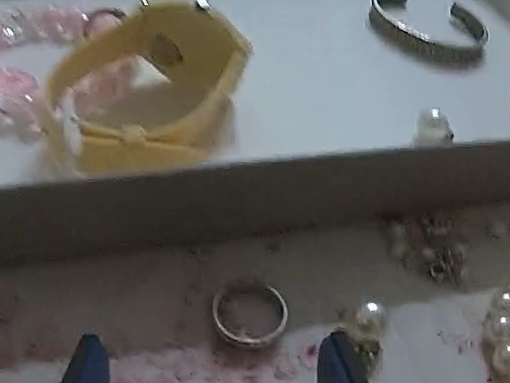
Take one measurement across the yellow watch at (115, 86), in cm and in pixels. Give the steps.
Physical span: about 6.7 cm
Endpoints: (43, 89), (239, 81)
Apparent span = sqrt((239 - 43)^2 + (89 - 81)^2) = 196 px
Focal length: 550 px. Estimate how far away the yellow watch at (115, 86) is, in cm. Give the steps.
Distance = focal length * physical span / apparent span = 550 * 6.7 / 196 = 18.8 cm
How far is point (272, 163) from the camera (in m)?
0.142
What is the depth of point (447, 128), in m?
0.197
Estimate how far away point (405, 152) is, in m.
0.150
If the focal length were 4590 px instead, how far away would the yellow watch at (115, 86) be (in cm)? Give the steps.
Distance = focal length * physical span / apparent span = 4590 * 6.7 / 196 = 156.9 cm
